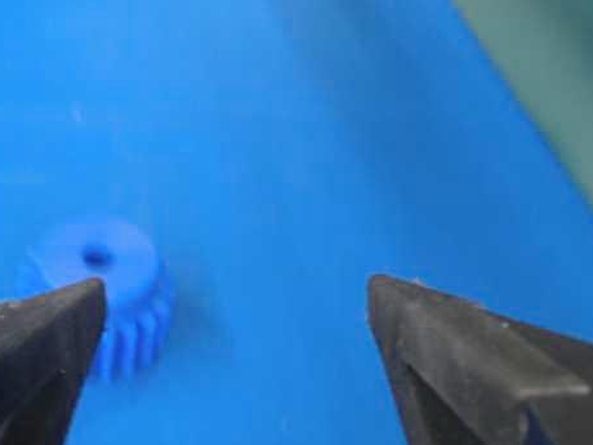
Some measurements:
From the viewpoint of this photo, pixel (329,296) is 403 millimetres away.
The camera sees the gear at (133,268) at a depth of 335 millimetres.
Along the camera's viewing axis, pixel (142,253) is 343 millimetres out.
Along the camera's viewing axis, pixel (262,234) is 427 millimetres out.
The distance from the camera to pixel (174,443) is 324 millimetres.
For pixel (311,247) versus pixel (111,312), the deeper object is pixel (311,247).
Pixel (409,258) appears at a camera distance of 435 millimetres.
